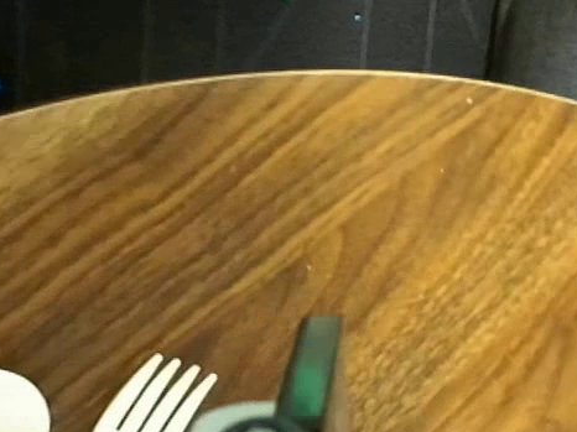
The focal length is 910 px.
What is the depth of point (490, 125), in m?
0.318
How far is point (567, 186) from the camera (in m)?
0.334
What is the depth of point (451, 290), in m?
0.325
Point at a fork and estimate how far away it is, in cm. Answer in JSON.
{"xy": [149, 415], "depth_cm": 28.5}
